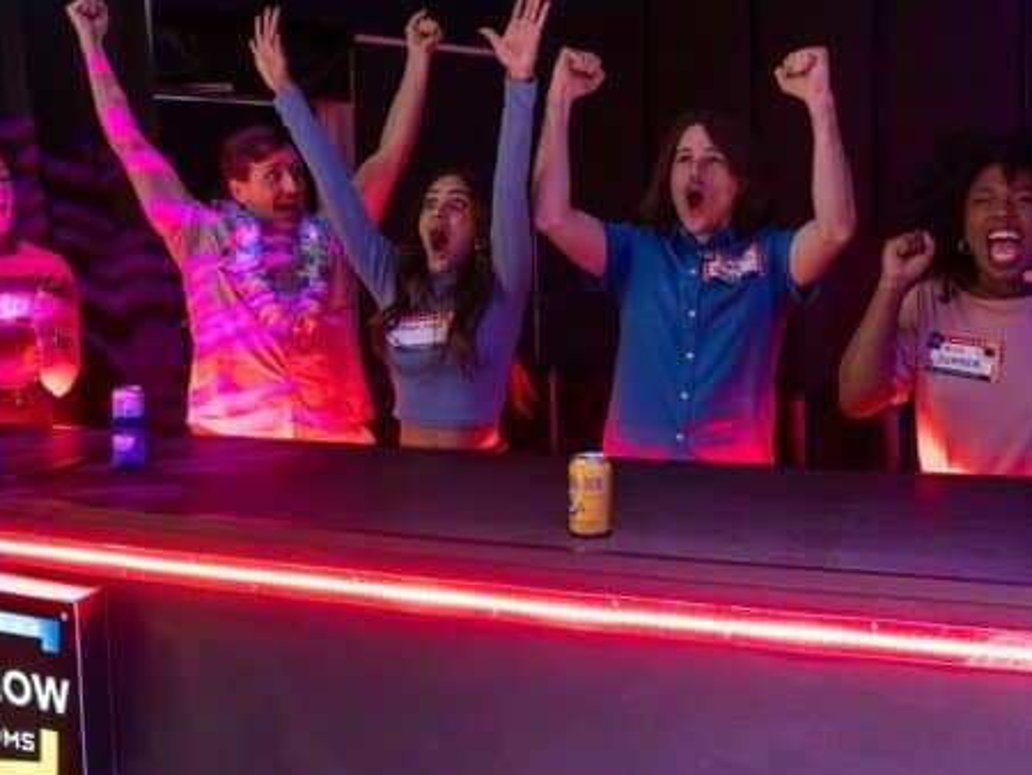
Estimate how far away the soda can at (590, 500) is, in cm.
178.7
